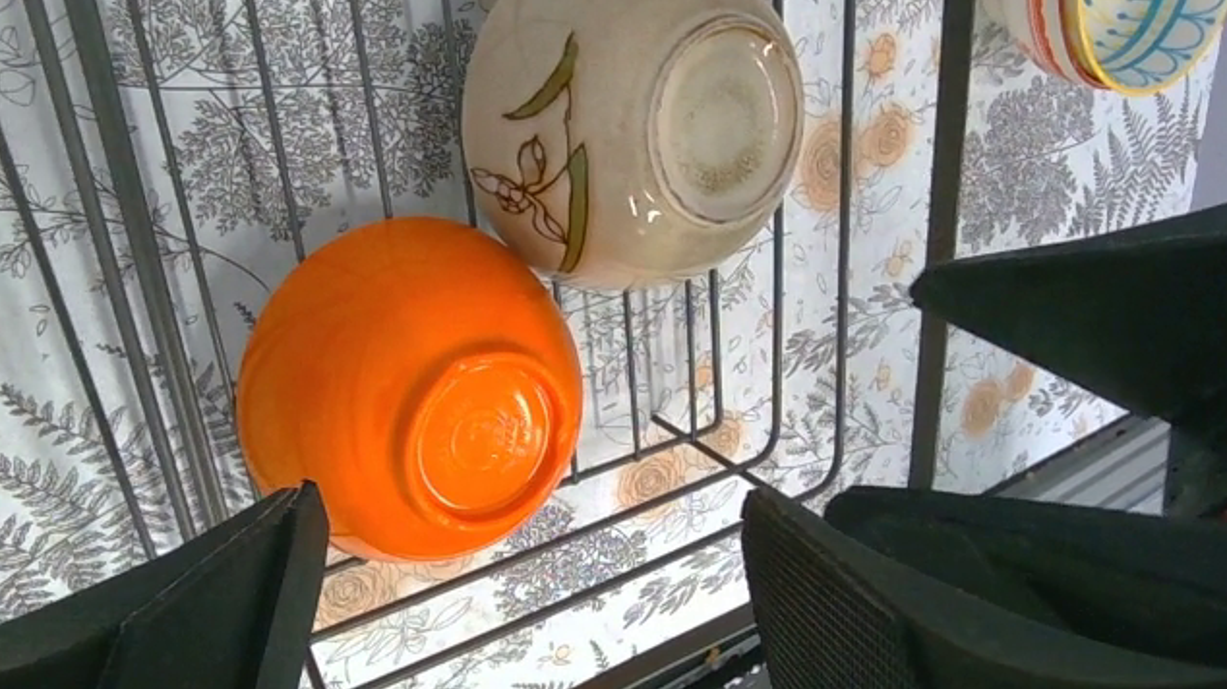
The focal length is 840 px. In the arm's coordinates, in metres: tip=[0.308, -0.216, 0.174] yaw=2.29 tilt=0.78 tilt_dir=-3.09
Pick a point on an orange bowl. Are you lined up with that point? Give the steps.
Orange bowl: at (407, 397)
Spot straight below the gripper: (356, 380)
Offset right in the image ≈ 0.012 m
Offset up in the image ≈ -0.006 m
Image right, in the arm's axes = (cos(yaw), sin(yaw)) = (cos(2.29), sin(2.29)) = (-0.659, 0.752)
Image up, in the arm's axes = (-sin(yaw), cos(yaw)) = (-0.752, -0.659)
Move = offset right × image right + offset up × image up = 0.012 × (-0.659, 0.752) + (-0.006) × (-0.752, -0.659) = (-0.003, 0.013) m
Goal = tip + move = (0.308, -0.216) + (-0.003, 0.013) = (0.305, -0.203) m
Distance to move = √((-0.003)² + 0.013²) = 0.013 m
Lined up (within 0.02 m)? 0.013 < 0.02, so yes
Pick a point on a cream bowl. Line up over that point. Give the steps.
Cream bowl: at (635, 82)
Spot straight below the gripper: (356, 380)
Offset right in the image ≈ 0.081 m
Offset up in the image ≈ 0.077 m
Image right, in the arm's axes = (cos(yaw), sin(yaw)) = (cos(2.29), sin(2.29)) = (-0.659, 0.752)
Image up, in the arm's axes = (-sin(yaw), cos(yaw)) = (-0.752, -0.659)
Move = offset right × image right + offset up × image up = 0.081 × (-0.659, 0.752) + 0.077 × (-0.752, -0.659) = (-0.111, 0.010) m
Goal = tip + move = (0.308, -0.216) + (-0.111, 0.010) = (0.197, -0.206) m
Distance to move = √((-0.111)² + 0.010²) = 0.111 m
Lined up to begin with (within 0.02 m)? 0.111 ≥ 0.02, so no
